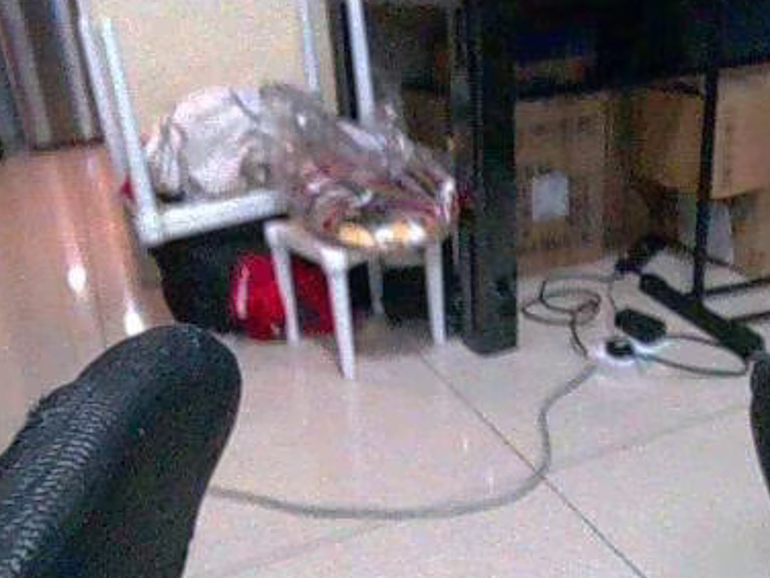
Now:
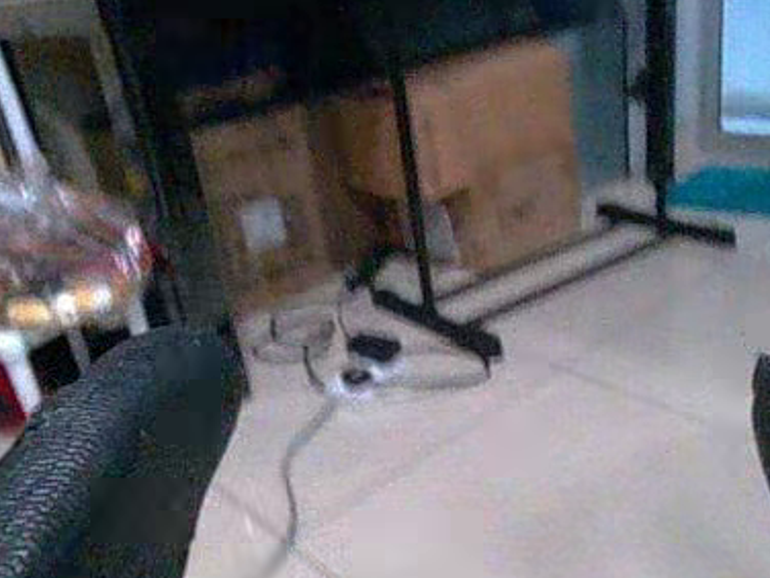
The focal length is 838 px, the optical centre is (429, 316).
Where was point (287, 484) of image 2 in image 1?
[544, 425]
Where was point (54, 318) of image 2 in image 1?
[375, 244]
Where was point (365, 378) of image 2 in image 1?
[628, 350]
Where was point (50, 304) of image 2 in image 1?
[372, 232]
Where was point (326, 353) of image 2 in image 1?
[592, 322]
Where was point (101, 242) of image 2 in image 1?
[422, 187]
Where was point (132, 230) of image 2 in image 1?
[448, 181]
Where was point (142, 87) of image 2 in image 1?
[482, 57]
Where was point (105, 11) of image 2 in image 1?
out of view
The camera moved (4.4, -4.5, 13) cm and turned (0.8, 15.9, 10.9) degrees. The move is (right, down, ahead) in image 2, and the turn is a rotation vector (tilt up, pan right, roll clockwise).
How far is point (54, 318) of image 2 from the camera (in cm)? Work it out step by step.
Same point in image 1: (375, 244)
Lens distortion: small
Corrected for the turn = (375, 244) rotated by (-0.8, -15.9, -10.9) degrees = (120, 287)
Shift in x = 120 − 54 = 66 px
Pixels from centre = 120 − 429 = -309 px
Depth = (focal length × move right − pixels from centre × move ahead) ÷ shift = (838 × 4.4 − (-309) × 13) ÷ 66 = (3687.2 − (-4017)) ÷ 66 = 7704.2 ÷ 66 = 116.7 cm
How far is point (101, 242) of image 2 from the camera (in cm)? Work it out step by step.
Same point in image 1: (422, 187)
Lens distortion: small
Corrected for the turn = (422, 187) rotated by (-0.8, -15.9, -10.9) degrees = (160, 220)
Shift in x = 160 − 101 = 59 px
Pixels from centre = 160 − 429 = -269 px
Depth = (focal length × move right − pixels from centre × move ahead) ÷ shift = (838 × 4.4 − (-269) × 13) ÷ 59 = (3687.2 − (-3497)) ÷ 59 = 7184.2 ÷ 59 = 121.8 cm
